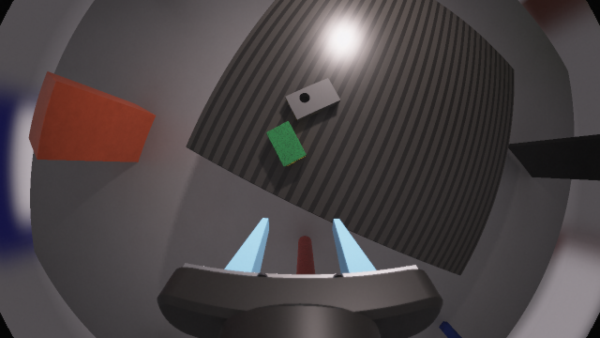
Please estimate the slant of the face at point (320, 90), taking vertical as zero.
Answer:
90 degrees
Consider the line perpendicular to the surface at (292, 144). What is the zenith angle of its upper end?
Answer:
0 degrees
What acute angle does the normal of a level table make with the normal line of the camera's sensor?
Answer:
1 degree
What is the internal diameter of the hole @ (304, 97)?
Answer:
2.6 cm
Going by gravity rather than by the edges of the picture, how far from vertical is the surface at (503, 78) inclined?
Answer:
90 degrees
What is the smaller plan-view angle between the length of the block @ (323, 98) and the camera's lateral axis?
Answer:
26 degrees
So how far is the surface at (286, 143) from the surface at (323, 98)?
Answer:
14.4 cm
